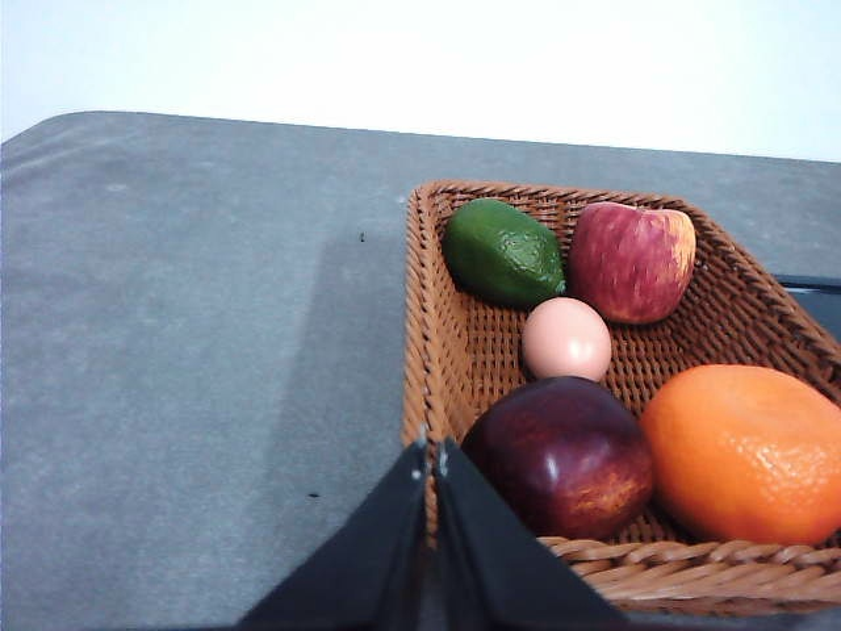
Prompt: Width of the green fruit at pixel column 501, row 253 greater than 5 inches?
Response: Nope.

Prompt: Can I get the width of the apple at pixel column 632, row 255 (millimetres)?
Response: About 69 millimetres across.

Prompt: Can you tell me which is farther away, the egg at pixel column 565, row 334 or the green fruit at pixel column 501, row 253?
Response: The green fruit, it's more distant.

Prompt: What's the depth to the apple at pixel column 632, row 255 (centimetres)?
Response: Its depth is about 32.8 centimetres.

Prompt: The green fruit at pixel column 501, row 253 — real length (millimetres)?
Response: Best guess, 80 millimetres.

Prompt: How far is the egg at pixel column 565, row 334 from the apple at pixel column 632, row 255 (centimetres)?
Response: The distance is about 7.3 centimetres.

